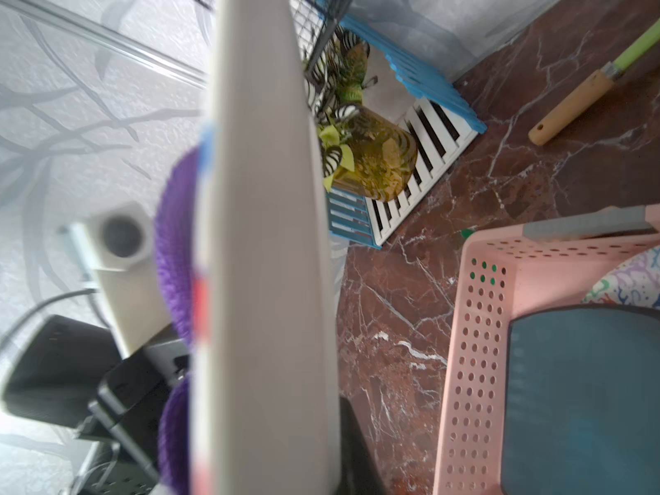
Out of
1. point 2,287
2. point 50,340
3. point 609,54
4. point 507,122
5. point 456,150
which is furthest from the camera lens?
point 2,287

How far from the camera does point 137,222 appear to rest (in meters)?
0.157

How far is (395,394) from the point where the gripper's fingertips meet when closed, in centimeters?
45.2

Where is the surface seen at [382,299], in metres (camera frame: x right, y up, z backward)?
(0.108, -0.101, -0.584)

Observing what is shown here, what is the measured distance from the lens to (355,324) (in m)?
0.656

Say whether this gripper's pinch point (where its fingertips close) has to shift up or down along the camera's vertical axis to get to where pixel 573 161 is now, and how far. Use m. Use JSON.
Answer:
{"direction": "up", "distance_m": 0.141}

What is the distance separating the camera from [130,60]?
652 millimetres

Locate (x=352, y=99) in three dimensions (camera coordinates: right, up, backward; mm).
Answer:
(32, 199, -404)

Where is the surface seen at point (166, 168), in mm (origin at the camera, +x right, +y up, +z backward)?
(-407, 181, -675)

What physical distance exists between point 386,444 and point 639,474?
0.354 meters

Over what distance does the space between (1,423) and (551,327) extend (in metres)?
0.943

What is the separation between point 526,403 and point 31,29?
3.525 ft

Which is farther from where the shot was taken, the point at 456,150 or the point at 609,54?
the point at 456,150

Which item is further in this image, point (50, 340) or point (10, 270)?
point (10, 270)

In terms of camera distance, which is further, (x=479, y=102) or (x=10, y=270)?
(x=10, y=270)

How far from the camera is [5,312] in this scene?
54.0 centimetres

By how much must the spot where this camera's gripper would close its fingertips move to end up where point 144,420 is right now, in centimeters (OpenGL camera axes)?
(-9.3, -3.3, -4.5)

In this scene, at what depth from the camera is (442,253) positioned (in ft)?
1.527

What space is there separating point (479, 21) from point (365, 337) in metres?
0.567

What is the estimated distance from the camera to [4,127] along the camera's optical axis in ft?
1.821

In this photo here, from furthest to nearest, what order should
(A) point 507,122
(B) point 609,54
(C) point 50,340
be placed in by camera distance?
(A) point 507,122
(B) point 609,54
(C) point 50,340

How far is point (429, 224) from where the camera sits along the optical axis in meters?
0.508

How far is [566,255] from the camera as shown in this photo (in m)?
0.290

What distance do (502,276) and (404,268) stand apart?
8.15 inches

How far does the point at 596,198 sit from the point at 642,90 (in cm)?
10.1

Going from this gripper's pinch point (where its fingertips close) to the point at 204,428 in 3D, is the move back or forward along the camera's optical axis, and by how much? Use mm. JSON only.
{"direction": "back", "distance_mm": 47}

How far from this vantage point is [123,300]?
0.155 metres
